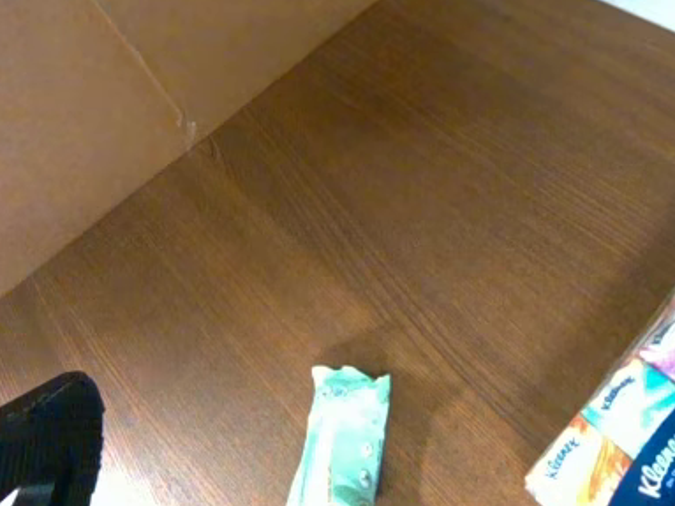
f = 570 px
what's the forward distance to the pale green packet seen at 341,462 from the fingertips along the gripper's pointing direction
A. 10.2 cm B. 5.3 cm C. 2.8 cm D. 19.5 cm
D. 19.5 cm

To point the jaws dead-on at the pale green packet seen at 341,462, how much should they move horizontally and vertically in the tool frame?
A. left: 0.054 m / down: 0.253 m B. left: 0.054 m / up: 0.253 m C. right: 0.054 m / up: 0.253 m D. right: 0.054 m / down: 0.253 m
A. left: 0.054 m / down: 0.253 m

